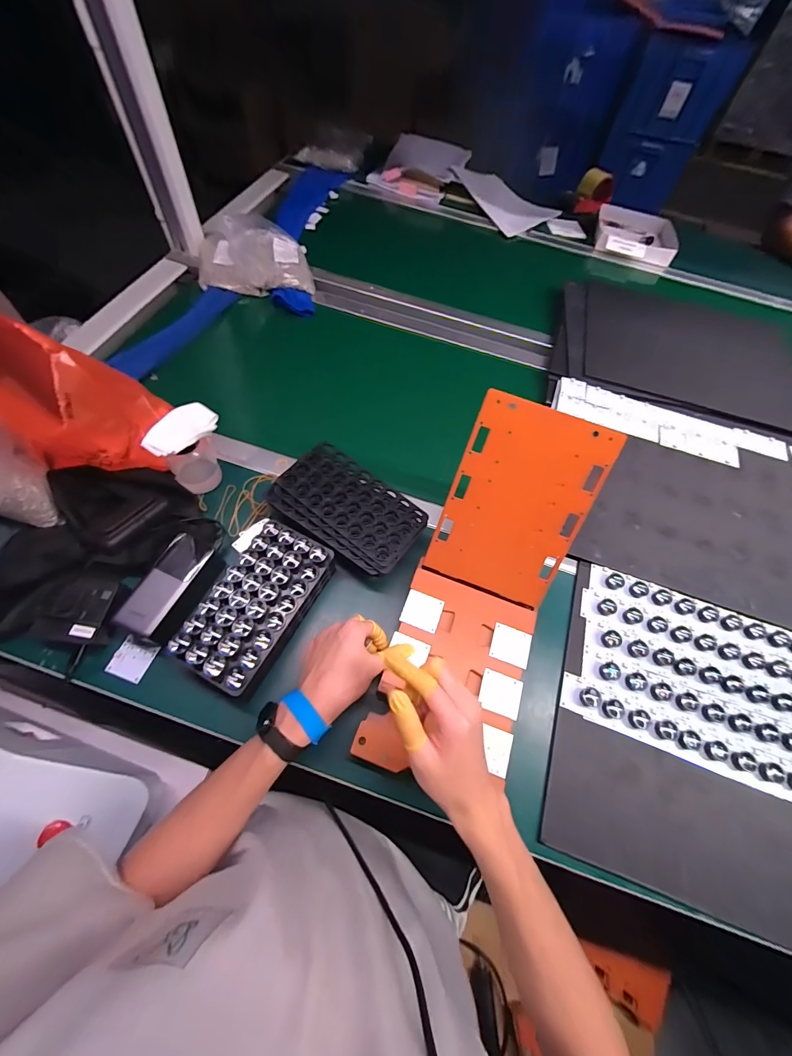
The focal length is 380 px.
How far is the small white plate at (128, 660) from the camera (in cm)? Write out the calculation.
Opposite edges: (143, 641), (120, 679)
Physical size: about 5.6 cm
Size in the image = sqrt((143 - 120)^2 + (679 - 641)^2) = 44 px
Depth = focal length * physical size / size in the image = 380 * 5.6 / 44 = 48.4 cm
